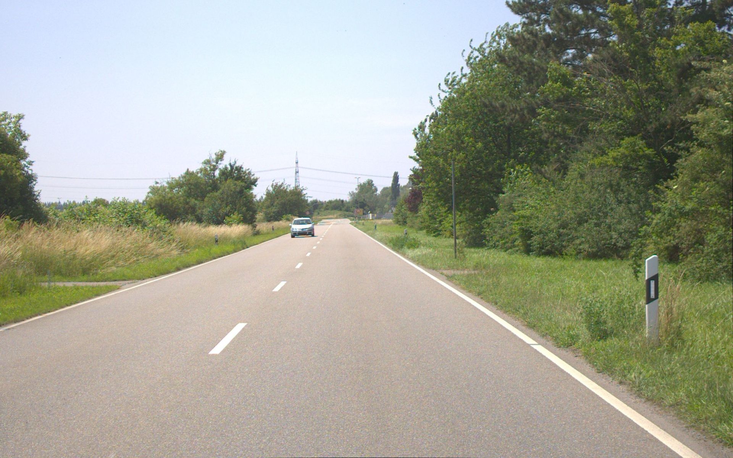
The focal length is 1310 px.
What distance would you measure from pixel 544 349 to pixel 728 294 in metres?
8.30

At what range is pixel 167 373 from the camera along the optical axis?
1241 centimetres

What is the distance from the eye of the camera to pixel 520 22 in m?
63.1

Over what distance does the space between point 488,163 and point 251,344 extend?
4666cm

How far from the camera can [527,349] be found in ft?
47.9

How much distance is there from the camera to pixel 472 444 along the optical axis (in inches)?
342

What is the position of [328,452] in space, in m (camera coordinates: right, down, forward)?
(-0.23, 1.45, 8.37)

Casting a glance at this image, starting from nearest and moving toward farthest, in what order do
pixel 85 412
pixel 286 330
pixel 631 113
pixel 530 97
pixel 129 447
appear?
pixel 129 447, pixel 85 412, pixel 286 330, pixel 631 113, pixel 530 97

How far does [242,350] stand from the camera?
574 inches

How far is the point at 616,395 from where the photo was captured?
11.0 meters

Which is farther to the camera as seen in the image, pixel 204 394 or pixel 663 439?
pixel 204 394

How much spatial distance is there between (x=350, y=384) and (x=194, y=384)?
1380 mm

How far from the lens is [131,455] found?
8197 millimetres

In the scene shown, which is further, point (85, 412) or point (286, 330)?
point (286, 330)

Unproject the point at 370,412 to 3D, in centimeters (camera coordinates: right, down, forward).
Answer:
(5, 143, 997)

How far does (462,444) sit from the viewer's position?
8689 millimetres

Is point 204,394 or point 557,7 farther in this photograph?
point 557,7

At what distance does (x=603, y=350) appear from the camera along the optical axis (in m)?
13.5

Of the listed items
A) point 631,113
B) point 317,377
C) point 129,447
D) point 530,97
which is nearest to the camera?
point 129,447

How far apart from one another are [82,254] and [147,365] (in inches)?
986

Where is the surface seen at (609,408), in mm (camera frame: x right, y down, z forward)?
(1937, 1447, 10324)

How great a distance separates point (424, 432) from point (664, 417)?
1960 millimetres

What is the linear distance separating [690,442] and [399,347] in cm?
645
